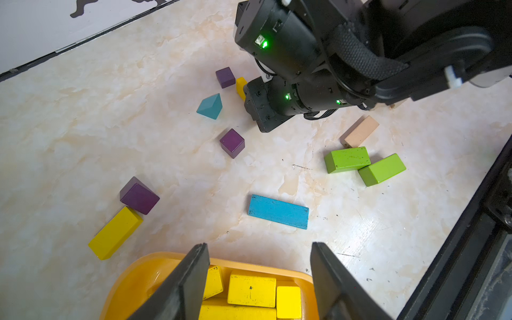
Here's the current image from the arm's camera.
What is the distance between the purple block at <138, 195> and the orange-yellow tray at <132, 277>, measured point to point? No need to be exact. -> About 10 centimetres.
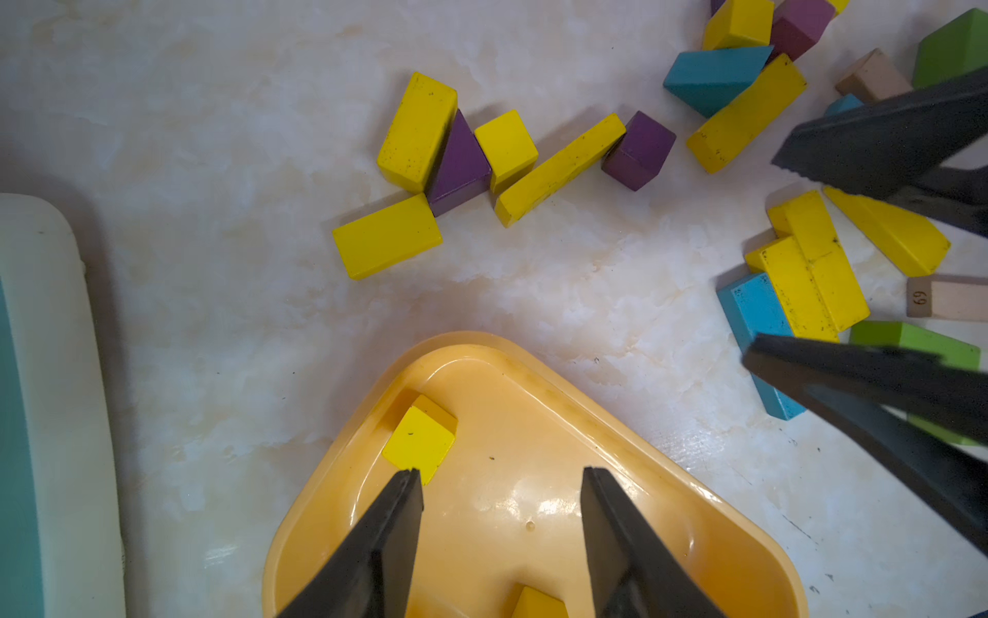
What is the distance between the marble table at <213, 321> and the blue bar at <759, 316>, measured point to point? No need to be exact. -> About 35 centimetres.
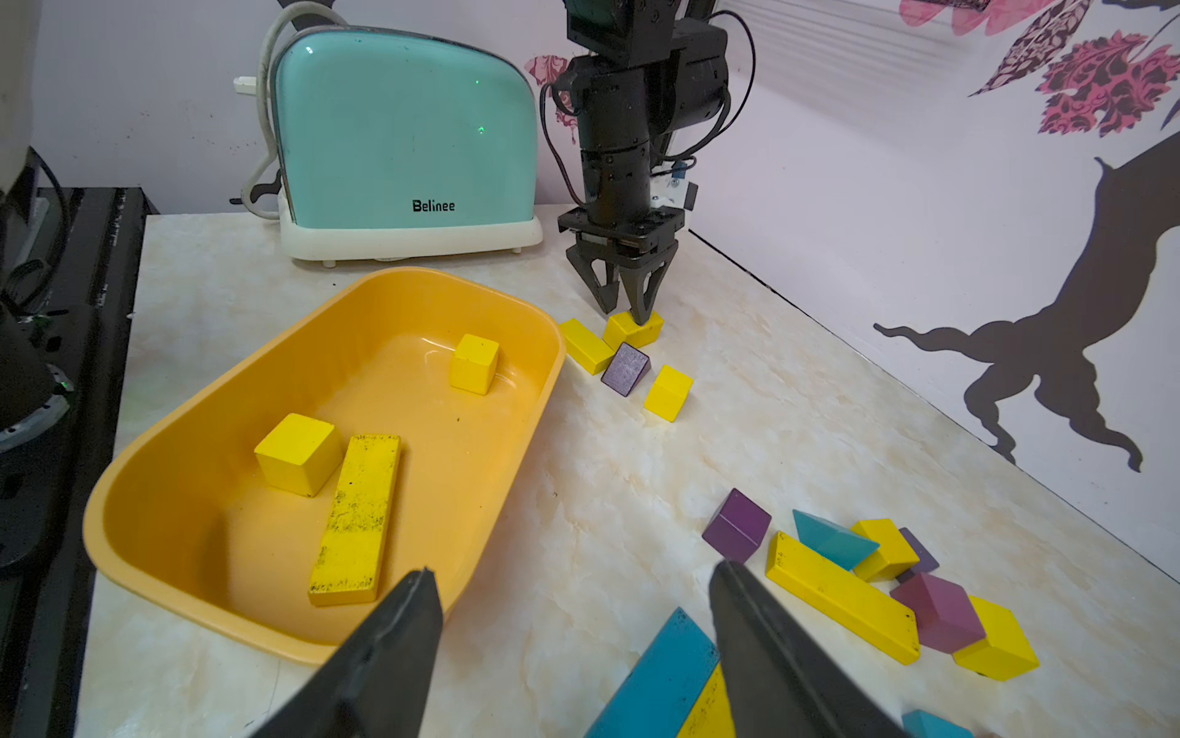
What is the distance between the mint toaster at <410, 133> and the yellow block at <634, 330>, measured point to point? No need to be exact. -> About 27 centimetres.
